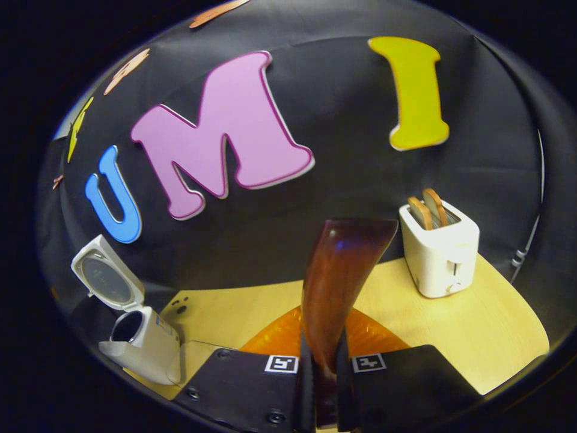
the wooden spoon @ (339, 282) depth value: 6.9 cm
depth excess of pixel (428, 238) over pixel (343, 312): 18.8 cm
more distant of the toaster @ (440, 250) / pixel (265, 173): pixel (265, 173)
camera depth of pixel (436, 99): 22.1 cm
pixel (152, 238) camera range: 47.5 cm
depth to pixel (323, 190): 37.5 cm
